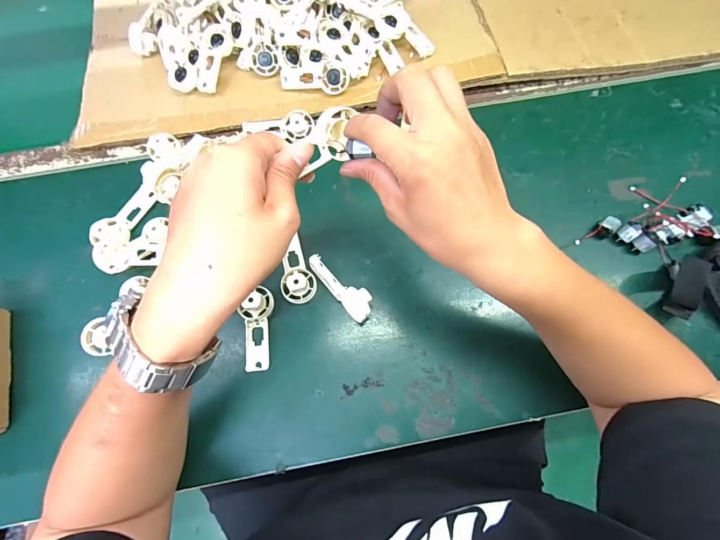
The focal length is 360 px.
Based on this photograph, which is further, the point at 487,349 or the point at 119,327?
the point at 487,349

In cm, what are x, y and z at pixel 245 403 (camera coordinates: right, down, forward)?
(-12.3, 14.4, 38.5)

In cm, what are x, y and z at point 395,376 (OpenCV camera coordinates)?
(3.9, 11.6, 39.0)

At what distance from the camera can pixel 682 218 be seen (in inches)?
16.92

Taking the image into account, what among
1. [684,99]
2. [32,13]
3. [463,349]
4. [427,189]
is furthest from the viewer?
[32,13]

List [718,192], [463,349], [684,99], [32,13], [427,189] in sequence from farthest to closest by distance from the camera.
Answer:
[32,13]
[684,99]
[718,192]
[463,349]
[427,189]

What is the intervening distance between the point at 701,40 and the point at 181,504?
141.2 cm

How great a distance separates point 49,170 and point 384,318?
0.480 m

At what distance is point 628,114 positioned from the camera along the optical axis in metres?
0.483

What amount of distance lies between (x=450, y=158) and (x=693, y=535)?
24.2 centimetres

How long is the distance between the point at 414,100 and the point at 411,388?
0.287 meters

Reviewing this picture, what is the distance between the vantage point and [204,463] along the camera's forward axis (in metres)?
0.363

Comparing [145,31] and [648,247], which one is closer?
[648,247]

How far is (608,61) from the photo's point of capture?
1.596ft

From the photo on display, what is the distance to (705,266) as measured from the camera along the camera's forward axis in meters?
0.356

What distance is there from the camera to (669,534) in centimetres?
19.7

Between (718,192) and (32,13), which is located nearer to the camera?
(718,192)

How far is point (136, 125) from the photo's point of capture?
0.482m

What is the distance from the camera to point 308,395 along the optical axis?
0.387 metres

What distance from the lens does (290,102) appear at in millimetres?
485

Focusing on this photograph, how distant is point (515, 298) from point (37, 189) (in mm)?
584

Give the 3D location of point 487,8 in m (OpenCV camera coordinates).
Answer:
(0.184, -0.375, 0.512)

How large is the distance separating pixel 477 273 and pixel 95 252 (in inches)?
16.16
